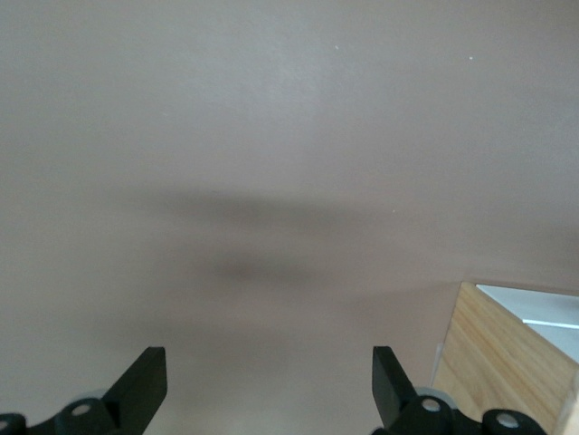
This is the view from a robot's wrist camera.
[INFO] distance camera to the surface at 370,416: 54.7 centimeters
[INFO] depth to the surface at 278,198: 44.5 centimeters
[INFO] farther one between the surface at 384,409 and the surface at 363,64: The surface at 363,64
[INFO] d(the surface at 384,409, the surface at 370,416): 48.5 centimeters
